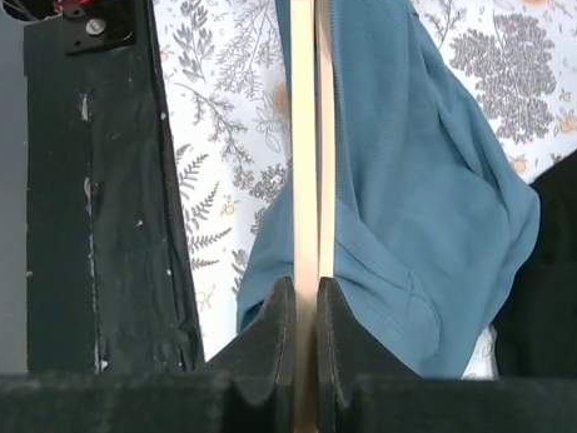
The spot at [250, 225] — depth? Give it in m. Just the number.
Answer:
0.392
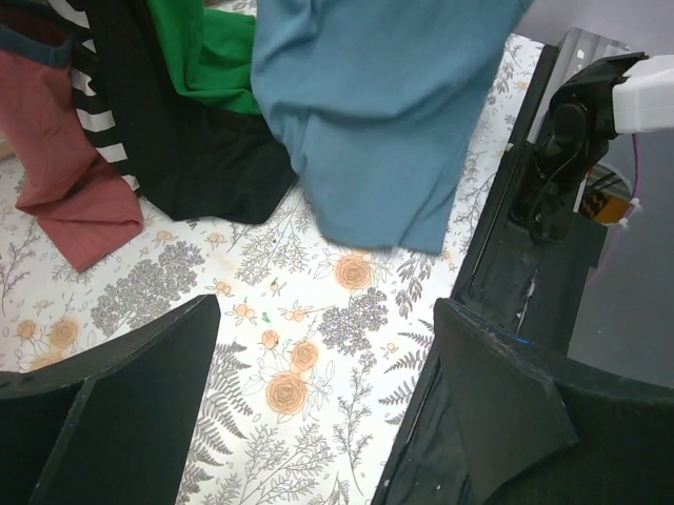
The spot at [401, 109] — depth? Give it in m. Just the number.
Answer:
0.431
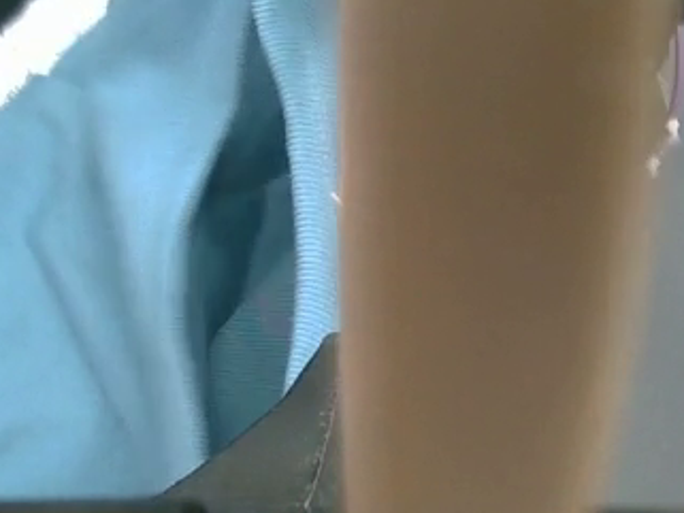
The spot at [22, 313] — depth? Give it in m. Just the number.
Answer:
0.356
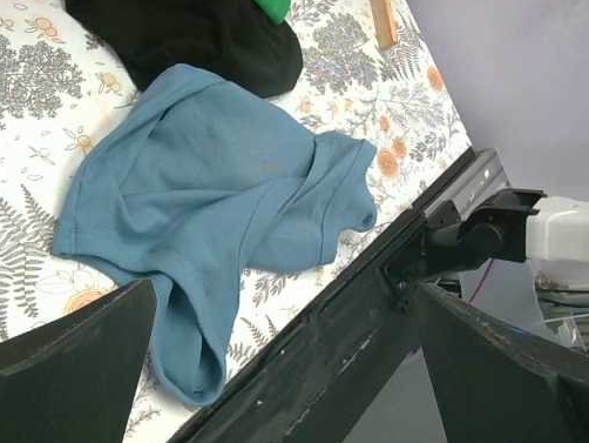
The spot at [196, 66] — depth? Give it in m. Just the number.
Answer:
0.408
